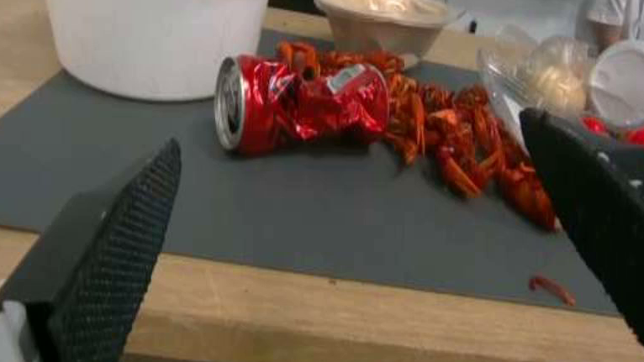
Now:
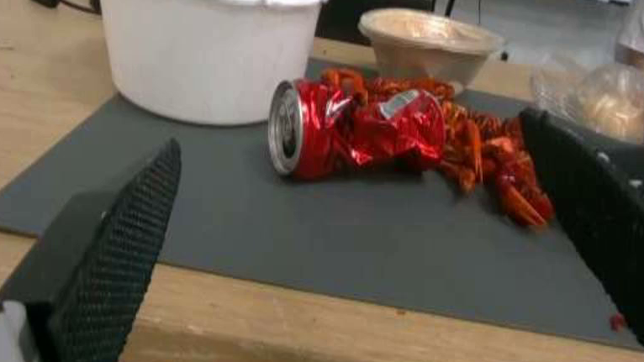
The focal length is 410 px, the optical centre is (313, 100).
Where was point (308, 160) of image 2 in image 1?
[251, 136]
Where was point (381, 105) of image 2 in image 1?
[328, 79]
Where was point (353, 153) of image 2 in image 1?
[297, 128]
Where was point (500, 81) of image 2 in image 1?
[455, 52]
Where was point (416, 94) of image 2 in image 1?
[362, 69]
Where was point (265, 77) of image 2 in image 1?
[213, 52]
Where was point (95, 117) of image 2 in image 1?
[37, 95]
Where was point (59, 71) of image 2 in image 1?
[1, 47]
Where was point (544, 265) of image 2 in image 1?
[475, 232]
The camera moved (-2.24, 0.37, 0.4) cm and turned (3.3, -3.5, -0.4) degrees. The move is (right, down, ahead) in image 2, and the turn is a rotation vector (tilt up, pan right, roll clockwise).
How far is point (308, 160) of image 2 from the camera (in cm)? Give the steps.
In image 1: (251, 136)
Lens distortion: small, but non-square pixels can throw off triangulation
Depth ≈ 28.0 cm
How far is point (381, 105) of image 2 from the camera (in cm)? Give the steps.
In image 1: (328, 79)
Lens distortion: small
Without the rotation = (328, 79) rotated by (-3.3, 3.5, 0.4) degrees = (353, 103)
Parallax in x = 353 − 381 = -28 px
Pixels from centre = 353 − 313 = 40 px
Depth = (focal length × move right − pixels from centre × move ahead) / parallax = (410 × (-2.24) − 40 × 0.4) / (-28) = (-918.4 − 16) / (-28) = -934.4 / (-28) = 33.4 cm
